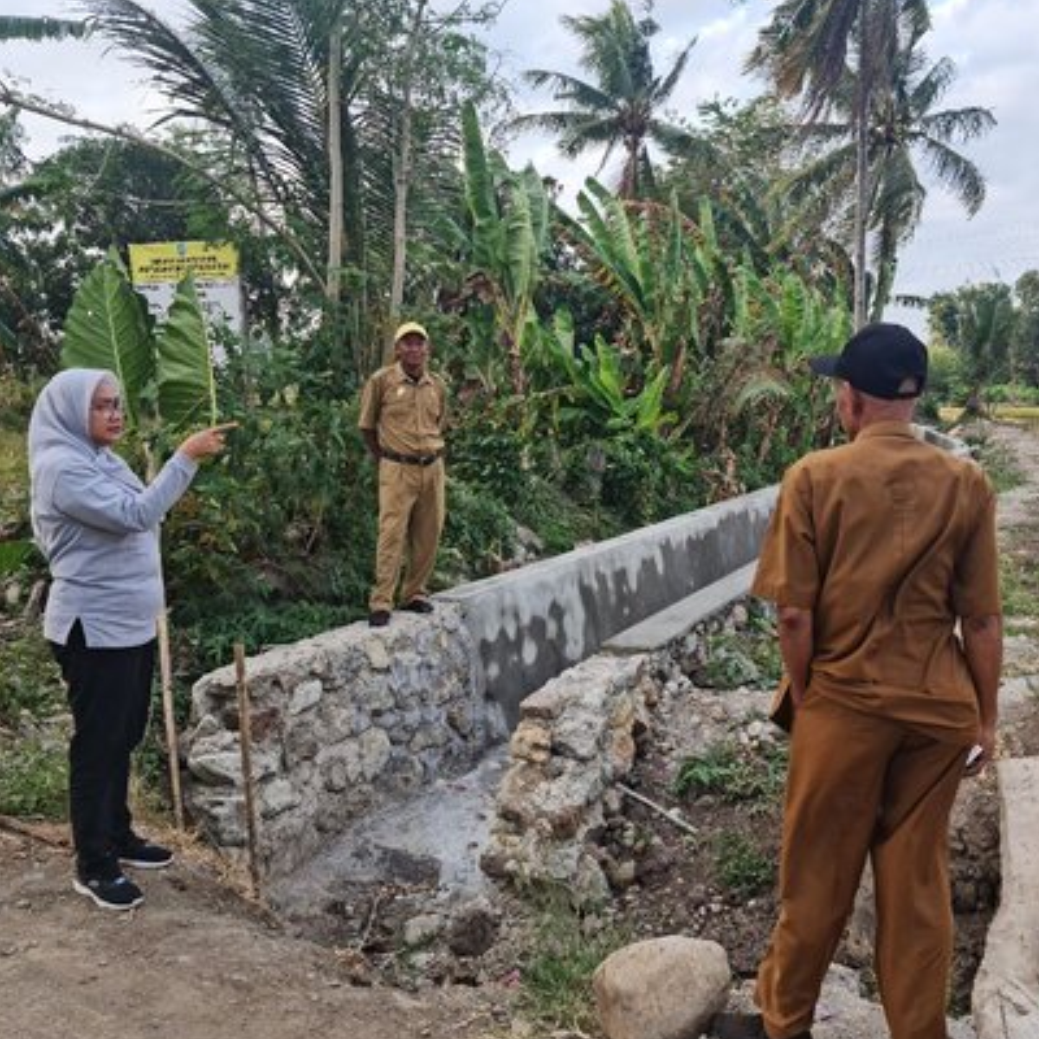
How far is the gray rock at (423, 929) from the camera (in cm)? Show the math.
Edges: (403, 927), (443, 927)
True size ~ 15.4 cm
Size in the image = 443 - 403 = 40 px
Focal length ~ 1100 px
Distance = focal length * true size / size in the image = 1100 * 15.4 / 40 = 423.5 cm
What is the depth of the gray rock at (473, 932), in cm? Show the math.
Edges: (474, 901), (473, 957)
True size ~ 21.2 cm
Size in the image = sqrt((474 - 473)**2 + (957 - 901)**2) = 56 px
Distance = focal length * true size / size in the image = 1100 * 21.2 / 56 = 416.4 cm
